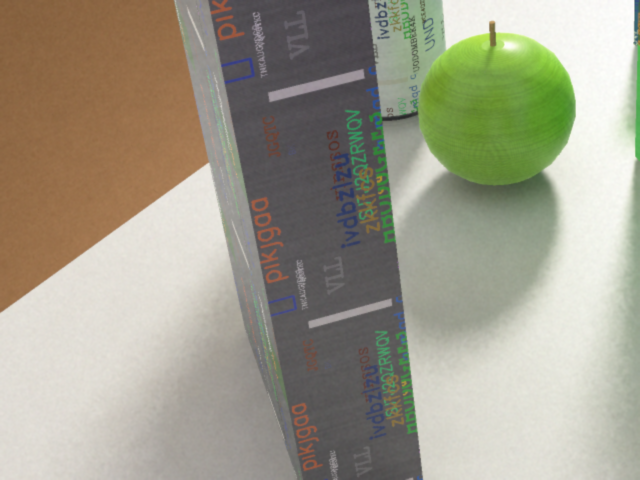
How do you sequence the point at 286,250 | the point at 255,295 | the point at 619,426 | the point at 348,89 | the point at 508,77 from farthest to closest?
the point at 508,77 → the point at 619,426 → the point at 255,295 → the point at 286,250 → the point at 348,89

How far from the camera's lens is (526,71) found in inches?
19.44

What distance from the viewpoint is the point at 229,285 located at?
49.9cm

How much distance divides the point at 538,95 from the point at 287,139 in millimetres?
198

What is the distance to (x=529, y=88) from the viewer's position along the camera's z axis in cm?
49.2

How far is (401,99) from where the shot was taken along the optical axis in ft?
1.863

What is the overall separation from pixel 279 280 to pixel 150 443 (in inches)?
4.68

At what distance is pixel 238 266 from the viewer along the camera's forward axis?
0.422 meters

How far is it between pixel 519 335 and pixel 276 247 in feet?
0.484

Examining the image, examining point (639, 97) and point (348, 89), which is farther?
point (639, 97)

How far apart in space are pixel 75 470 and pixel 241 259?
9.6 cm

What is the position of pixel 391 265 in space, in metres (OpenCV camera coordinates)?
(0.020, 0.007, 0.351)

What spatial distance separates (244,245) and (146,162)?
5.312 feet

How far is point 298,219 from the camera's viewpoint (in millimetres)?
334

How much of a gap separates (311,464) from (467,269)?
13.0cm

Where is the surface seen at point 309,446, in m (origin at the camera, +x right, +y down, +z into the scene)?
(-0.003, 0.062, 0.382)

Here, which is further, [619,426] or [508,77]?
[508,77]

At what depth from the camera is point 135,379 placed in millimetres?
463

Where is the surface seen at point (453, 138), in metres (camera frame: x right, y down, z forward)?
(0.052, -0.040, 0.501)

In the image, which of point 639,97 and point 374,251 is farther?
point 639,97

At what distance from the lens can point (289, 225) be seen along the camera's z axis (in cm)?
33.4

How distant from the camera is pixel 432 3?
55.1cm

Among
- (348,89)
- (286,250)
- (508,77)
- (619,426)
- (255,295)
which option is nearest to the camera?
(348,89)
